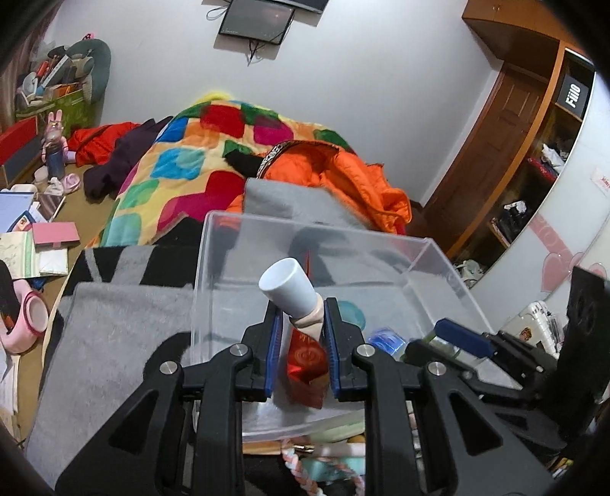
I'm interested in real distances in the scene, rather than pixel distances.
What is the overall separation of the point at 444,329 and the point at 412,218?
89.93 inches

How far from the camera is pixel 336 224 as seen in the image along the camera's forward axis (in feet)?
1.34

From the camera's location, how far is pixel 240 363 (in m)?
0.07

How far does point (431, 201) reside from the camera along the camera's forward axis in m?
2.22

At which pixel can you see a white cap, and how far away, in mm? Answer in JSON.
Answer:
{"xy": [286, 288], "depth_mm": 101}

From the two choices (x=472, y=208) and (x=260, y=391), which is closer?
(x=260, y=391)

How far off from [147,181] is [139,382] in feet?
1.51

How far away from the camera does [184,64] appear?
1.00m

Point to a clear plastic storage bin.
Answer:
(439,263)

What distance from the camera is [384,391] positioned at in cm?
5.7

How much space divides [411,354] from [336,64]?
1.73m

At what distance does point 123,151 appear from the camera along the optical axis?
54.8 centimetres

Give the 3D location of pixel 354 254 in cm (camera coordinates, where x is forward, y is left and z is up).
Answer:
(24.6, -5.2, -0.8)

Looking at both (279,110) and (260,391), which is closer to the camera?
(260,391)

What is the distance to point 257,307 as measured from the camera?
8.24 inches

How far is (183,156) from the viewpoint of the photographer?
0.51 metres

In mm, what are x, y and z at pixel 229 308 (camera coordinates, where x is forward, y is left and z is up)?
(198, 68, -56)

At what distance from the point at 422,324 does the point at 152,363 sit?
0.29 metres

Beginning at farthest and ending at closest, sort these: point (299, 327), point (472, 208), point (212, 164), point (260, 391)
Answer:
point (472, 208) > point (212, 164) > point (299, 327) > point (260, 391)
